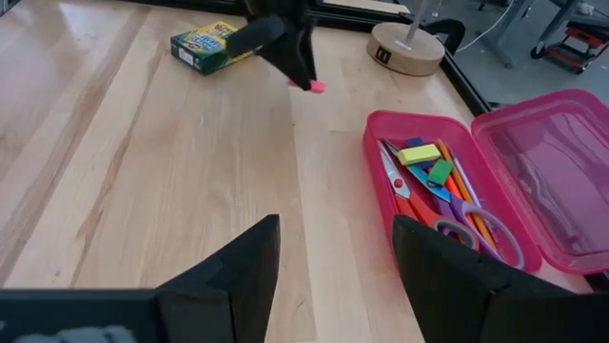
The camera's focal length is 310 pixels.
After exchanging the two side halves of this picture, would the left half contain the yellow eraser at (x=425, y=152)?
Answer:
yes
Which of the yellow eraser at (x=425, y=152) or the scissors at (x=413, y=208) survives longer if the picture is cropped downward from its top?
Answer:
the scissors
If y counts upward from the bottom of the image, does max(y of the scissors at (x=413, y=208), y of the yellow eraser at (x=425, y=152)) equal the y of the scissors at (x=413, y=208)?
Answer:
no
Suppose you stand behind the camera facing the same way. Which shoulder, left or right, is the green eraser at (x=442, y=167) closer to?
Answer:
right
